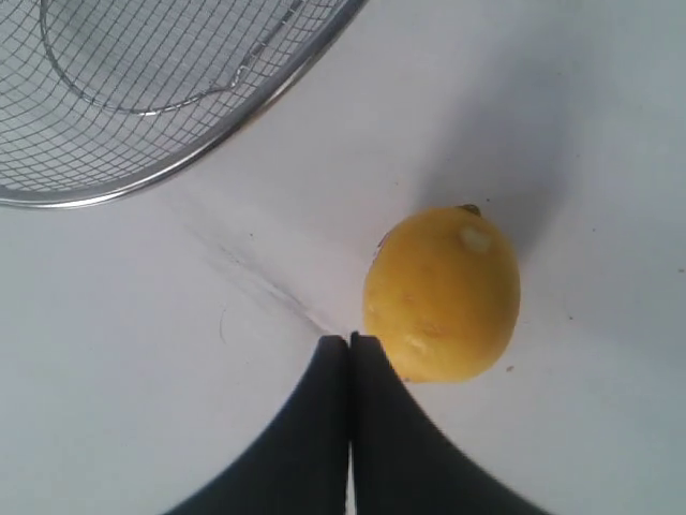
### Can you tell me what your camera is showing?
A rounded yellow-orange object, which looks like a fruit, sits on a pale surface near a wire mesh basket or strainer, with dark gripper fingers at the bottom.

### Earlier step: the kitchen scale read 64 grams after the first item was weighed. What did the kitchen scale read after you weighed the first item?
64 grams

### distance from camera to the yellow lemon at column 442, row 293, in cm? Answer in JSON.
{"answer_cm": 17.4}

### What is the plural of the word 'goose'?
Geese

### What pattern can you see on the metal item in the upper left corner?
It has a criss-cross grid of thin wire mesh.

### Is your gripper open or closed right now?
It looks closed

